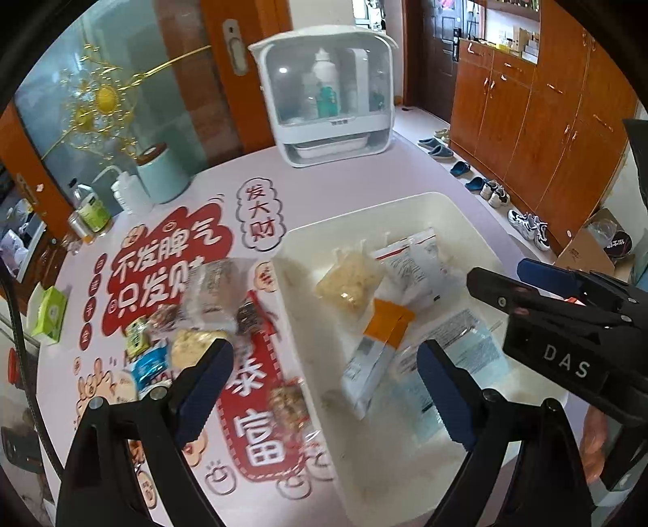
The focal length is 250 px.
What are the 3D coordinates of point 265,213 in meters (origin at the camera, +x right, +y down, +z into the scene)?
(-0.103, -0.111, 0.435)

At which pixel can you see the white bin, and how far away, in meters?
(462, 222), 0.274 meters

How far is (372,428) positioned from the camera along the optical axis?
9.00 inches

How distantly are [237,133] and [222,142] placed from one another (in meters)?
0.05

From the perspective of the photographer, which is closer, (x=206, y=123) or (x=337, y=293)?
(x=337, y=293)

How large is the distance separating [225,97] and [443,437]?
2.507 ft

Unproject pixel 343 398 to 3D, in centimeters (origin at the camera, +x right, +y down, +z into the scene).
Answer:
(2.3, 13.5, 24.8)

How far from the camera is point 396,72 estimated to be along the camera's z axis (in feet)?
6.92

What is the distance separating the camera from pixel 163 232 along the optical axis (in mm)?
450

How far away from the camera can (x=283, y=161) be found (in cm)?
53.0

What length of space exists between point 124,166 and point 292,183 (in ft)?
1.64

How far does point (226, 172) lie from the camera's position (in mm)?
543

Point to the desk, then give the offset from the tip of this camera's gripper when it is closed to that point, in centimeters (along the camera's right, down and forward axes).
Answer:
[345,178], offset (4.6, -22.7, 33.8)

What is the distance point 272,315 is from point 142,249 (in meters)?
0.35

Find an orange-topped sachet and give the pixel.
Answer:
[376, 348]

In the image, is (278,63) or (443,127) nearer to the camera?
(278,63)

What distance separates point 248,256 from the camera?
1.256ft

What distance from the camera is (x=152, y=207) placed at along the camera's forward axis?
51.3 centimetres

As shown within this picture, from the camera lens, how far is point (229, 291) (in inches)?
12.08

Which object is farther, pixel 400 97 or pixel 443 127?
pixel 400 97

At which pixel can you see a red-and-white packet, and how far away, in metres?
(417, 262), 0.277 metres
